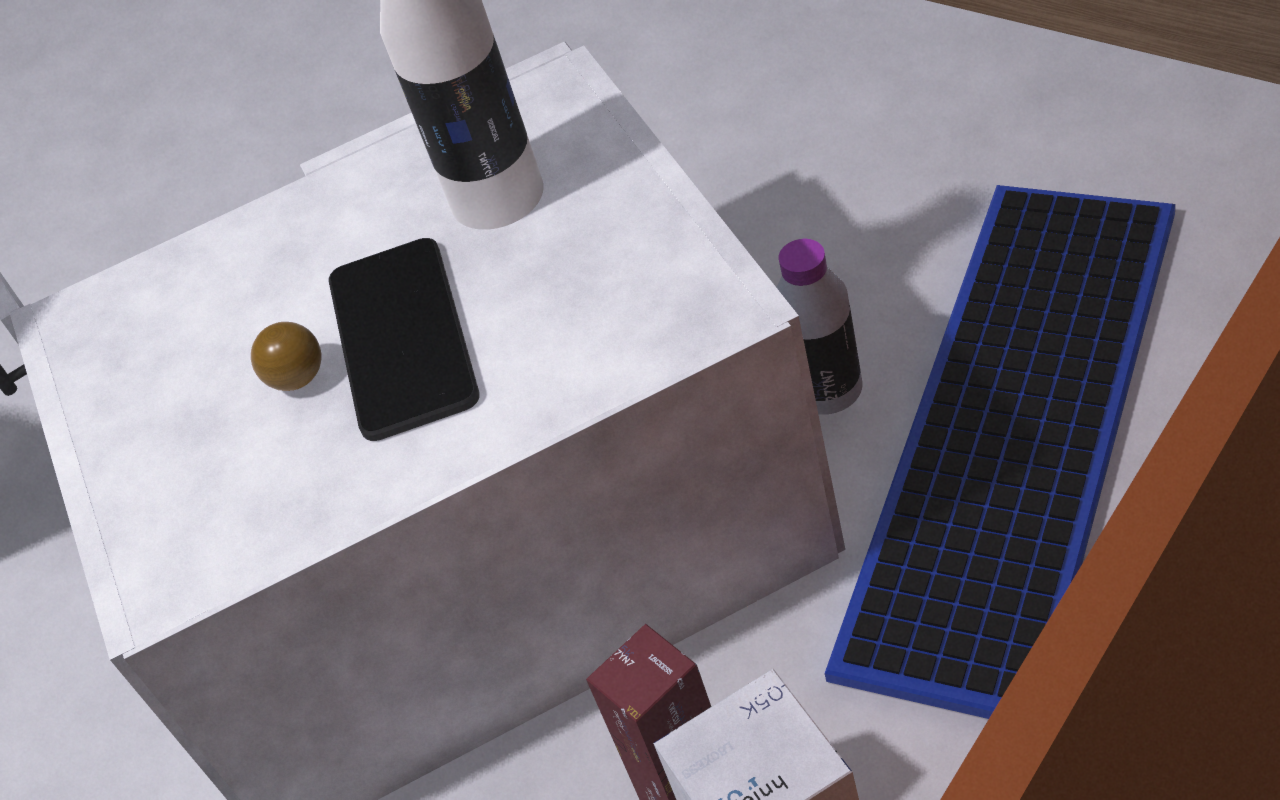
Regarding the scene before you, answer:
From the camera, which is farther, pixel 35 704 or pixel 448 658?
pixel 35 704

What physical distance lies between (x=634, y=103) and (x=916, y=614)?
58.0 centimetres

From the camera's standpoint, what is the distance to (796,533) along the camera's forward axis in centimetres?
106.5

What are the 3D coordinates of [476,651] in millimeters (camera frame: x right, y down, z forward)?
(-97, 149, 1003)

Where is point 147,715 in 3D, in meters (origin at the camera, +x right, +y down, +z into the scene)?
(-0.330, 0.211, 1.136)

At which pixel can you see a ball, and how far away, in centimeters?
(286, 356), 95.3 centimeters

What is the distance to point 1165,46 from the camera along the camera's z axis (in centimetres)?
269.0

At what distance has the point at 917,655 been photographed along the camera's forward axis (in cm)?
102.5

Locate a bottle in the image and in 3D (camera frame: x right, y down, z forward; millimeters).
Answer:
[822,324], at (120, -50, 1113)

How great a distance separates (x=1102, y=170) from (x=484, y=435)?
1.930 feet

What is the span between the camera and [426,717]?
1.025 m

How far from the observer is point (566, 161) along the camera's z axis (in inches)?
41.81

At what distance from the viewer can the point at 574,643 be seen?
3.412 ft

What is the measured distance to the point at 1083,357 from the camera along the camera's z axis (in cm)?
114.7

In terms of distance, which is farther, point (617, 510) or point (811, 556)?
point (811, 556)

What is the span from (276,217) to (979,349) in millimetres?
480

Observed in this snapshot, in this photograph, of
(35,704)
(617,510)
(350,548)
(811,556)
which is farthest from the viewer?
(35,704)

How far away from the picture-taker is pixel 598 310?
3.190 ft

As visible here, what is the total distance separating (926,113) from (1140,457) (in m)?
0.381
